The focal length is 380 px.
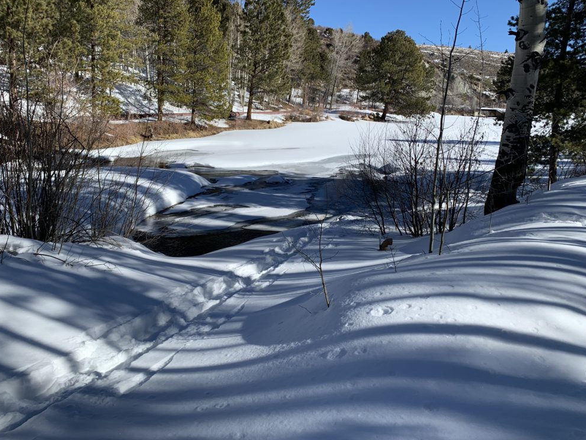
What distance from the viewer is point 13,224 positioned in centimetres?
376

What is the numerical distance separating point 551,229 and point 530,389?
269cm

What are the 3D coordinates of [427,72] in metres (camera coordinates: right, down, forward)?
(13.45, -14.70, 38.26)

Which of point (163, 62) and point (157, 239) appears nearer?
point (157, 239)

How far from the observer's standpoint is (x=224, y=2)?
43.1m

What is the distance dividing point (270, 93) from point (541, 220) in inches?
1296

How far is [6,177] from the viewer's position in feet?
12.0

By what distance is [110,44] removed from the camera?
2154 cm

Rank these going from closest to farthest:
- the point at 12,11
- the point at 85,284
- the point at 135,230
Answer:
the point at 85,284, the point at 135,230, the point at 12,11

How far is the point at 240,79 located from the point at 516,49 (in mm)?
39700

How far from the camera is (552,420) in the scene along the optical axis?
1.45 meters

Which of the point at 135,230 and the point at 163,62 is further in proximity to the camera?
the point at 163,62

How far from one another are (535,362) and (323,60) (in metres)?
56.0

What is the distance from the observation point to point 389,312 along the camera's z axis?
2325mm

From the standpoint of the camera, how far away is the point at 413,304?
2.34 meters

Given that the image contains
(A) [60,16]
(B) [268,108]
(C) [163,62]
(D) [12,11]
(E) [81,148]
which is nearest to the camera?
(E) [81,148]

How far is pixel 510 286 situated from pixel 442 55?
237cm

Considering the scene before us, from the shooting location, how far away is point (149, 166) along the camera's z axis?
27.4ft

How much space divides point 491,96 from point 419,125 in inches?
45.2

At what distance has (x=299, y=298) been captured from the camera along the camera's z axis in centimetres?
353

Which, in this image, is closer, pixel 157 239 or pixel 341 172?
pixel 157 239

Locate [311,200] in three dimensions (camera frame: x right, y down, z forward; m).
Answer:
(0.54, -0.55, 10.95)

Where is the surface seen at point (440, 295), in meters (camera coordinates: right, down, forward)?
(0.91, 0.47, 2.38)
